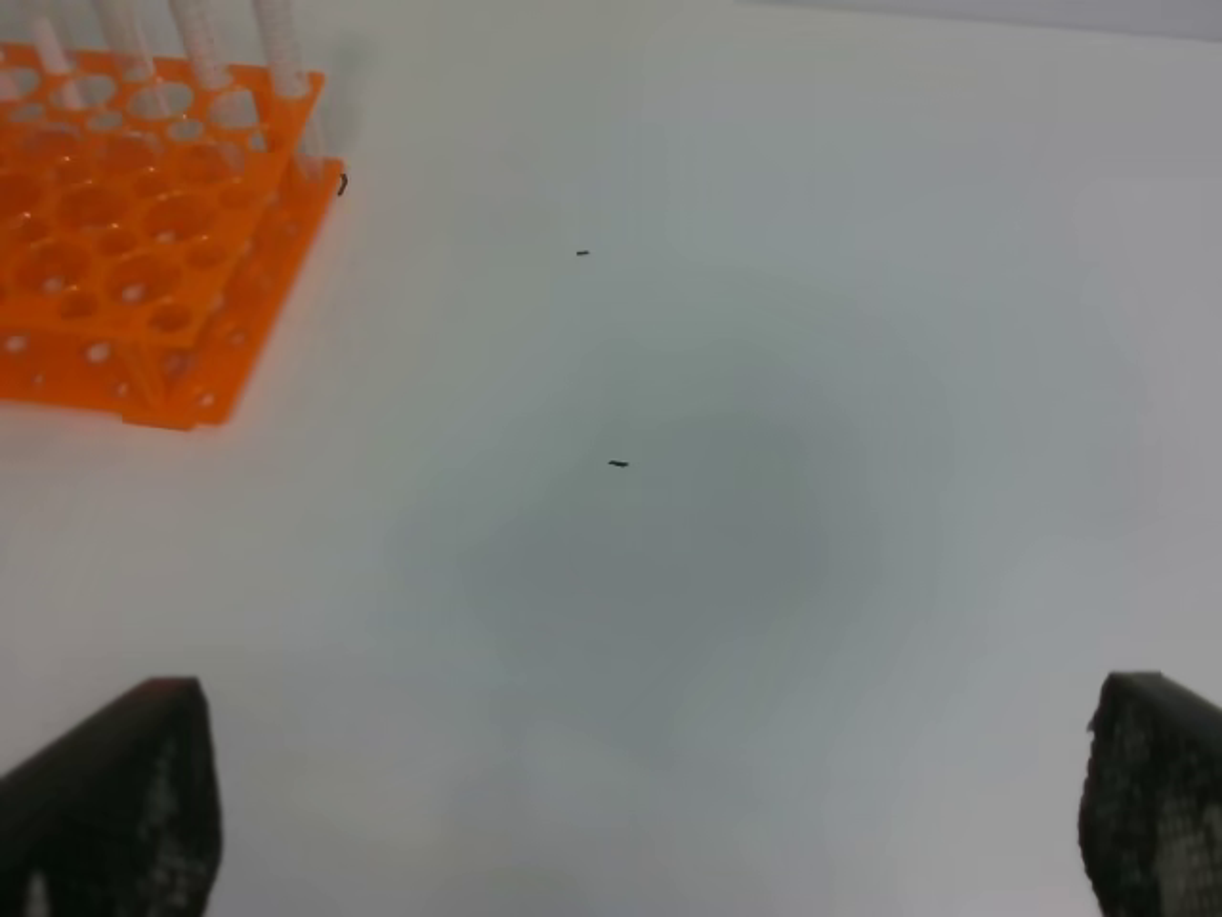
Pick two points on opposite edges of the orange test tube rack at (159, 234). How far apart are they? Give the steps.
Actual size ≈ 16.0 cm
Opposite edges: (142, 423), (175, 60)
Size in the image = √((175 − 142)² + (423 − 60)²) = 364 px
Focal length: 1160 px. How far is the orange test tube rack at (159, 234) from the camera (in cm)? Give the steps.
Depth = focal length × actual size ÷ size in the image = 1160 × 16.0 ÷ 364 = 51.0 cm
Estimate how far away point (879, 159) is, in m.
0.598
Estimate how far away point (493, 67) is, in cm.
64.8
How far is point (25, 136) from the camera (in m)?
0.493
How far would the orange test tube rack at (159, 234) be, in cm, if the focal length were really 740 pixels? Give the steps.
Depth = focal length × actual size ÷ size in the image = 740 × 16.0 ÷ 364 = 32.5 cm
